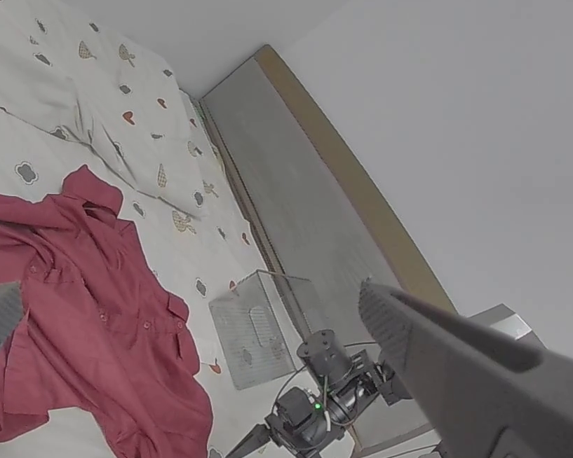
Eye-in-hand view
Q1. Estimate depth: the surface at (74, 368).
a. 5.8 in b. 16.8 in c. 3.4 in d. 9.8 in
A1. b

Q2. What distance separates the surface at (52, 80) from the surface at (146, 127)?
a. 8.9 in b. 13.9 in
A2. b

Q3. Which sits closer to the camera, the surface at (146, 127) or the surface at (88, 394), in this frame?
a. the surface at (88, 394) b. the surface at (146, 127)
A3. a

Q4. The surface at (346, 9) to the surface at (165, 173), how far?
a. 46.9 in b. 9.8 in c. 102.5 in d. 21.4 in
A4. a

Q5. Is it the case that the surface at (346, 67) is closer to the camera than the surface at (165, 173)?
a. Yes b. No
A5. b

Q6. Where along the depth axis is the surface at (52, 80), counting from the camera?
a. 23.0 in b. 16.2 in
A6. a

